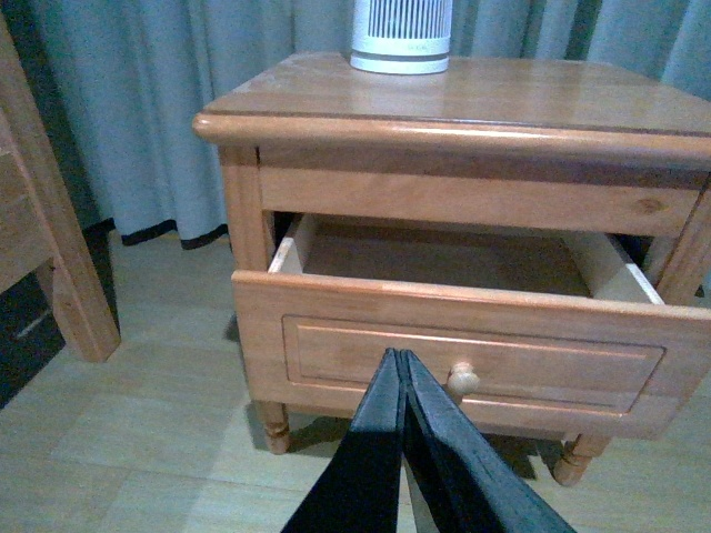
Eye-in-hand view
How far is the spot at pixel (186, 106) from where the picture was taken (cm)? Answer in JSON.
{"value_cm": 89.8}
Say whether the spot at pixel (392, 389) sits closer to the lens than the spot at pixel (246, 479) does. Answer in JSON.
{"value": true}
i need the depth for the round knob
Answer in cm. Answer in JSON.
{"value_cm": 34.1}
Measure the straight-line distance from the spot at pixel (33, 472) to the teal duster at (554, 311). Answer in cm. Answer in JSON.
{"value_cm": null}
Does the spot at pixel (492, 400) or the wooden bed frame post sit farther from the camera? Answer in JSON.
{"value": "wooden bed frame post"}
